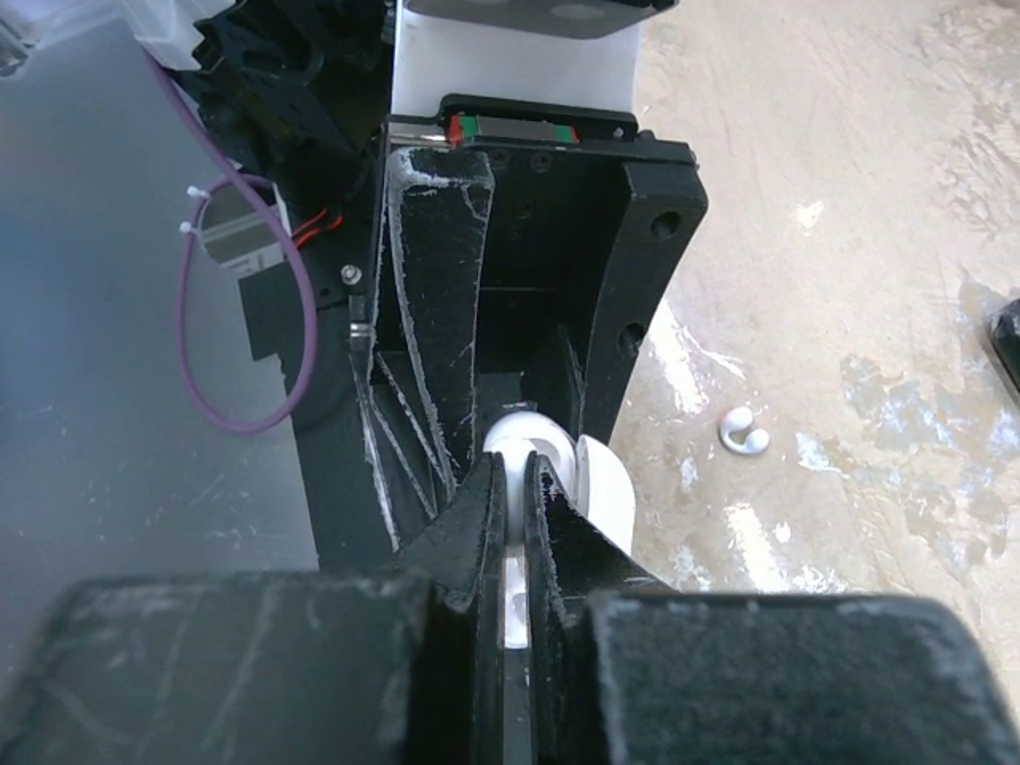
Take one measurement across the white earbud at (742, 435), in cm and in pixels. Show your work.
Real span ≈ 2.7 cm
Endpoints: (726, 414), (757, 453)
Span in the image = sqrt((757 - 726)^2 + (453 - 414)^2) = 50 px
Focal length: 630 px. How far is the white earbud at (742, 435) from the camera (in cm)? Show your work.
Distance from the camera = focal length * real span / span in the image = 630 * 2.7 / 50 = 34.0 cm
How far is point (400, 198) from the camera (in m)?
0.129
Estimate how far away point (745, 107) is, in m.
0.423
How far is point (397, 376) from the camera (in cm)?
18.4
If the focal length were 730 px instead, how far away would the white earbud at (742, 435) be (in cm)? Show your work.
Distance from the camera = focal length * real span / span in the image = 730 * 2.7 / 50 = 39.4 cm
